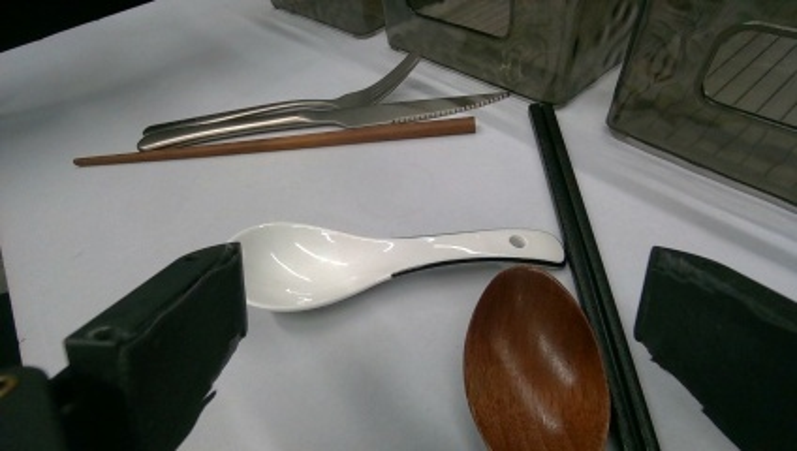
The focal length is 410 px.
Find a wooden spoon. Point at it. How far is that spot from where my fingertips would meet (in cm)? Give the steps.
Where the fingertips would meet: pixel (430, 249), depth ≈ 11.2 cm
Wooden spoon: pixel (534, 378), depth ≈ 12.5 cm
Ahead = object depth - fingertip depth = 12.5 - 11.2 = 1.3 cm
Right of the fingertips ≈ 3.3 cm
Down from the fingertips ≈ 4.1 cm
Total distance = sqrt(ahead^2 + right^2 + down^2) = sqrt(1.3^2 + 3.3^2 + 4.1^2) = 5.4 cm
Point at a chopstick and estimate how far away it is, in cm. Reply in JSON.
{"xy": [632, 416], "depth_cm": 12.0}
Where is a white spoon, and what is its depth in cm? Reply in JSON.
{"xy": [311, 265], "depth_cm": 16.1}
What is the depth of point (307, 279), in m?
0.156
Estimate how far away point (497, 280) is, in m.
0.140
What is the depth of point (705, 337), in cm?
6.8
